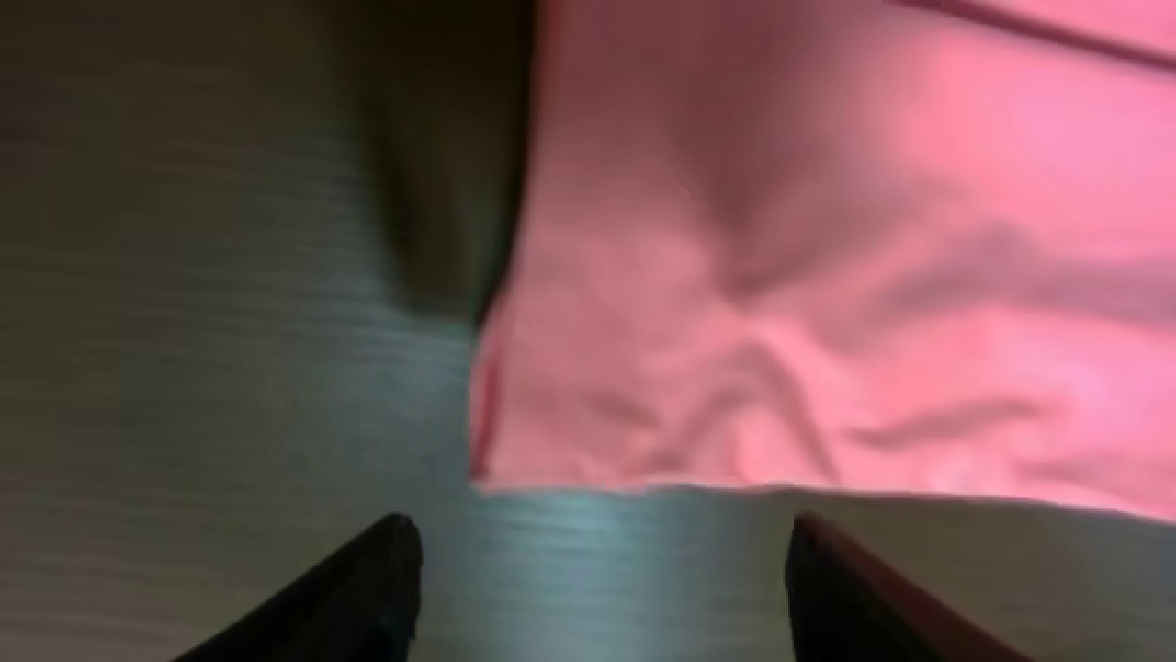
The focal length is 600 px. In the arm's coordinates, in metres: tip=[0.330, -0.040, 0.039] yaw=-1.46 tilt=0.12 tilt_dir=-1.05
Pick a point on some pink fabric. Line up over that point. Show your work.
Pink fabric: pixel (838, 296)
Going straight down, the gripper lands at: (569, 414)
Gap right in the picture ≈ 0.059 m
Gap up in the picture ≈ 0.025 m
Picture right, in the arm's axes = (cos(yaw), sin(yaw)) = (cos(-1.46), sin(-1.46)) = (0.111, -0.994)
Picture up, in the arm's axes = (-sin(yaw), cos(yaw)) = (0.994, 0.111)
Move = gap right × picture right + gap up × picture up = 0.059 × (0.111, -0.994) + 0.025 × (0.994, 0.111) = (0.031, -0.056) m
Target = tip + move = (0.330, -0.040) + (0.031, -0.056) = (0.361, -0.096) m
Distance to move = √(0.031² + (-0.056)²) = 0.064 m
Lined up before moving (within 0.02 m)? 0.064 ≥ 0.02, so no
